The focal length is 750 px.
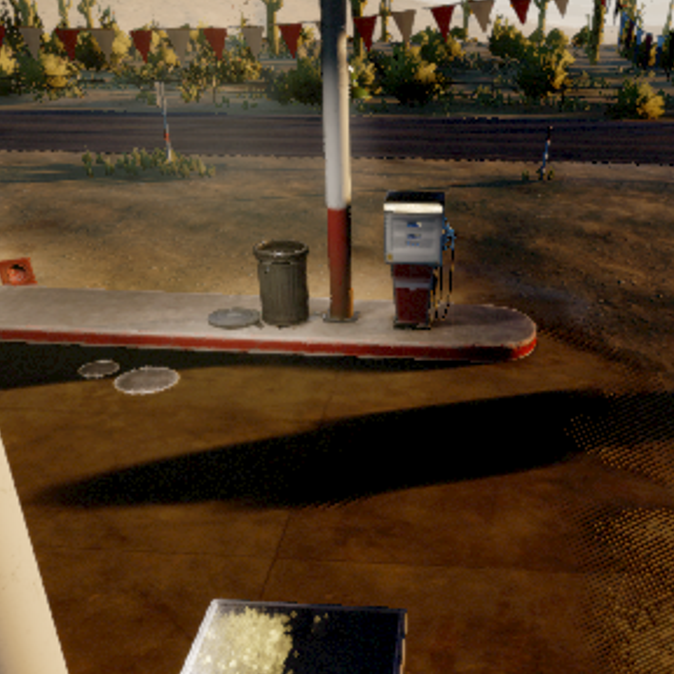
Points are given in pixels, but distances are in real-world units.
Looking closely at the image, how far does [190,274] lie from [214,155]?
905cm

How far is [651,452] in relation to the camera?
674 cm

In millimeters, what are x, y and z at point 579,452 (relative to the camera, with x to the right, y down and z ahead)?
(2298, 1109, 6758)

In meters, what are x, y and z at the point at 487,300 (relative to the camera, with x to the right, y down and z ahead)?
(2.22, -0.47, 10.76)

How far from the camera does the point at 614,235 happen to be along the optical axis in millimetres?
13018

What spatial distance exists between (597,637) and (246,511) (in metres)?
2.91

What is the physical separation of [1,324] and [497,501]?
6.55 m

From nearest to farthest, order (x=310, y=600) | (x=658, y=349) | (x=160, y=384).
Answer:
(x=310, y=600) < (x=160, y=384) < (x=658, y=349)

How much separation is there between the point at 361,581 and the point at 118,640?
166 cm

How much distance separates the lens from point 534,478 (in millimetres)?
6359

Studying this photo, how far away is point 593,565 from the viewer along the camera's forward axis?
5.31 m

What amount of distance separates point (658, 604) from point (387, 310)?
18.6 feet

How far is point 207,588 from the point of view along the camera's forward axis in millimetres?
5253

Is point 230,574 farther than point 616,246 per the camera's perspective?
No

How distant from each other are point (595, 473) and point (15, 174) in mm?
15735

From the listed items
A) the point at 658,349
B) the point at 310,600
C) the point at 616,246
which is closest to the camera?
the point at 310,600

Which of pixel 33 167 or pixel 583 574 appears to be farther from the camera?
pixel 33 167

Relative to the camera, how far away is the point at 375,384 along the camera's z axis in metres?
8.23

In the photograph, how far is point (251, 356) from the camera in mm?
9026

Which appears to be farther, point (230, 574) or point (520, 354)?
point (520, 354)

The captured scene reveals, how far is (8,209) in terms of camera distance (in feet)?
50.5

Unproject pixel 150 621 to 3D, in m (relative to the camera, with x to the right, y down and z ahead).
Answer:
(-1.22, 1.91, 4.94)

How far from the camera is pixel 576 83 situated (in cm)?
3500
